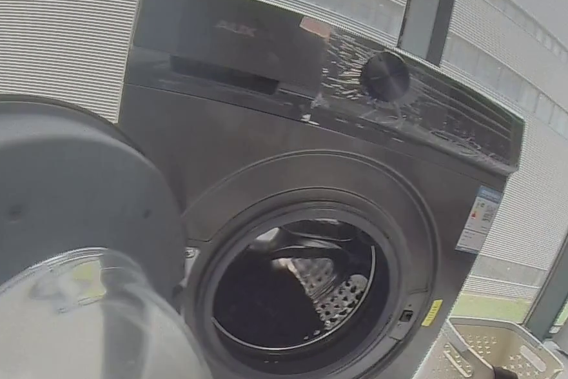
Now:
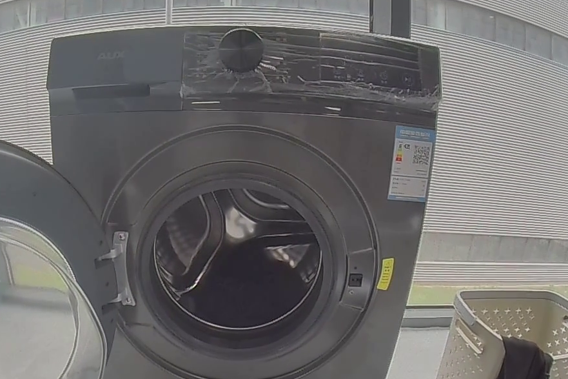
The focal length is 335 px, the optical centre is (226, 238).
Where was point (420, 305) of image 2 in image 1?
hidden
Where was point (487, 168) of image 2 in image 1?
hidden
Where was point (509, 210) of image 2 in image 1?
hidden
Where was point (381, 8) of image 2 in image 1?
[415, 35]
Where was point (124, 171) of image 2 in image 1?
[217, 178]
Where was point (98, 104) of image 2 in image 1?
[204, 87]
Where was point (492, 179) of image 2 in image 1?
hidden
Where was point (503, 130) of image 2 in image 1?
hidden
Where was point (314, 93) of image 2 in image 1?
[434, 141]
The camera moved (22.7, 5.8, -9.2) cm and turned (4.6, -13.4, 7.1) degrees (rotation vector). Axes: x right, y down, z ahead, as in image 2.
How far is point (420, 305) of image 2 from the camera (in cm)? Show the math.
Match in image 1: hidden, so can't triangulate
Depth by eye ≈ 123.6 cm
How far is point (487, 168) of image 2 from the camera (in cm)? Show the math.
Match in image 1: hidden, so can't triangulate
Depth by eye ≈ 104.7 cm
